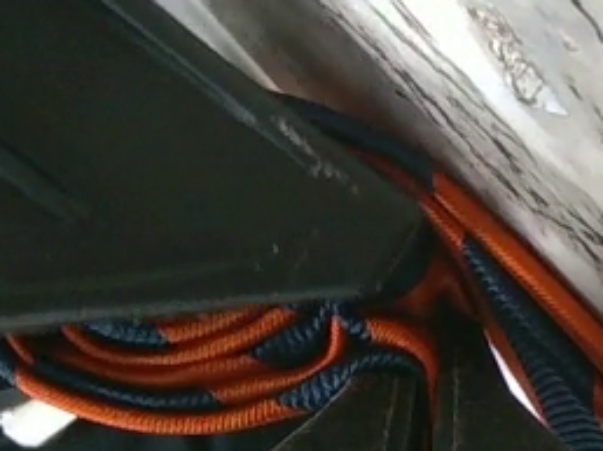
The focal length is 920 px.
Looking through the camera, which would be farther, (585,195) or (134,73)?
(134,73)

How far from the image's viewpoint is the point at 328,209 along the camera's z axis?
4.02 inches

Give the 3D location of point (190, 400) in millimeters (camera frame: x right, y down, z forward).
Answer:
(-16, 25, 139)

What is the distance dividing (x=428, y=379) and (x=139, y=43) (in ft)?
0.171

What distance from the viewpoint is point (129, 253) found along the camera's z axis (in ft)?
0.339

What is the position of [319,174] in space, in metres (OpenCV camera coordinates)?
(0.002, -0.006, 0.103)

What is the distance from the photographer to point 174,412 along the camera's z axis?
0.457ft

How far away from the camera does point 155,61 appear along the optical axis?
10.7cm

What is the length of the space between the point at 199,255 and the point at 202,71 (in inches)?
0.80

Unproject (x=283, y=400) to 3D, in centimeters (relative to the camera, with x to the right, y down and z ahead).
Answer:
(-0.2, 2.5, 13.2)

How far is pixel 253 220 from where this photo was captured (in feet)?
0.337

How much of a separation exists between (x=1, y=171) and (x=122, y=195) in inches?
0.51

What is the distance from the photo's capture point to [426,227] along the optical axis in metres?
0.119

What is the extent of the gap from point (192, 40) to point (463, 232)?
0.131 ft

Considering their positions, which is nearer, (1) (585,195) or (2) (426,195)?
(1) (585,195)

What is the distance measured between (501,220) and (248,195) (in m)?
0.032

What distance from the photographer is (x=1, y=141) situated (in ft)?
0.350

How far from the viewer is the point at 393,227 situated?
0.332 feet

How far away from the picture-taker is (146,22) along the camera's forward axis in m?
0.105

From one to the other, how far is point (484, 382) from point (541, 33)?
0.051 m
